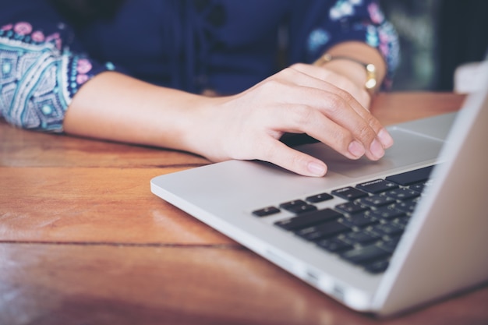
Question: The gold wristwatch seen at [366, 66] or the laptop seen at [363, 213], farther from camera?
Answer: the gold wristwatch

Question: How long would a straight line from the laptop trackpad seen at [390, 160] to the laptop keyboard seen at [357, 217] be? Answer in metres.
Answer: 0.166 m

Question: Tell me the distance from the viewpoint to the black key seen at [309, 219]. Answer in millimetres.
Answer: 569 mm

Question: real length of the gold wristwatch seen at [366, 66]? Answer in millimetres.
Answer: 71 mm

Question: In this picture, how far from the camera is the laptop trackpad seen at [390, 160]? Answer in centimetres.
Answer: 71.9 cm

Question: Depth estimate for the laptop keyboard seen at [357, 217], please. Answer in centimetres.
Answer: 56.6 cm

